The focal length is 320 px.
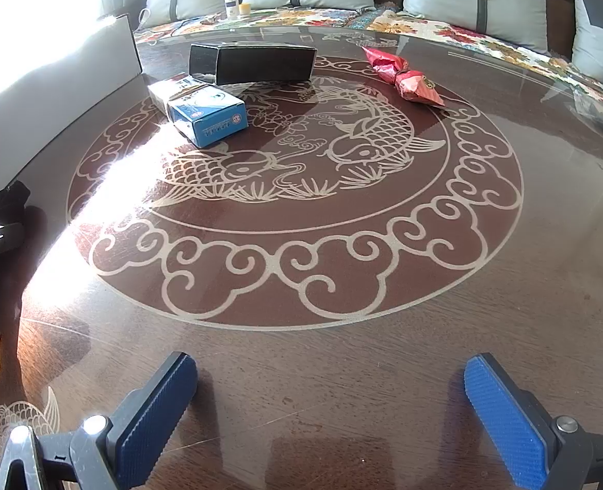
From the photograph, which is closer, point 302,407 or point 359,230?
point 302,407

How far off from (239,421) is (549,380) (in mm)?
127

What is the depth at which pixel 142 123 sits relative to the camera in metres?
0.256

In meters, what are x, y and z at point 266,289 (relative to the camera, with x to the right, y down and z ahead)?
(-0.015, 0.019, 0.135)

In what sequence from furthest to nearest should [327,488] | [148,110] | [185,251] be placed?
1. [148,110]
2. [185,251]
3. [327,488]

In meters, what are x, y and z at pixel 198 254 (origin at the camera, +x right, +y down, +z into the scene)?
(-0.050, 0.004, 0.150)

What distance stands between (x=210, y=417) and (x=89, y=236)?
137 millimetres

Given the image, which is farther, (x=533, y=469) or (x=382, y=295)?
(x=382, y=295)

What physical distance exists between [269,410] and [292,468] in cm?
2.3

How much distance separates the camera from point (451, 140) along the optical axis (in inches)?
7.93

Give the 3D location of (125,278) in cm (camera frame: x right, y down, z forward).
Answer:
(-9.0, 1.6, 14.4)

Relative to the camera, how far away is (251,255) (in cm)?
14.7

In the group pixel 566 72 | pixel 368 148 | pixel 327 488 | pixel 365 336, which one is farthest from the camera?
pixel 566 72

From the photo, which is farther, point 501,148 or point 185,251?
point 501,148

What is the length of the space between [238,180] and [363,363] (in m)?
0.126

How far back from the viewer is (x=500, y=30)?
74.8 cm

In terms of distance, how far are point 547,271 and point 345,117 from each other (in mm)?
173

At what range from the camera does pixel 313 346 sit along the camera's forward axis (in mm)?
117

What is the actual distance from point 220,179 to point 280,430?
0.467 feet

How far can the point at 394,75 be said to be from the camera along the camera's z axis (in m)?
0.250

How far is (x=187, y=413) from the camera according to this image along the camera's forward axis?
0.335ft

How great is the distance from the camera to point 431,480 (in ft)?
0.261

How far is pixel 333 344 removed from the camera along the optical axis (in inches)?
4.59
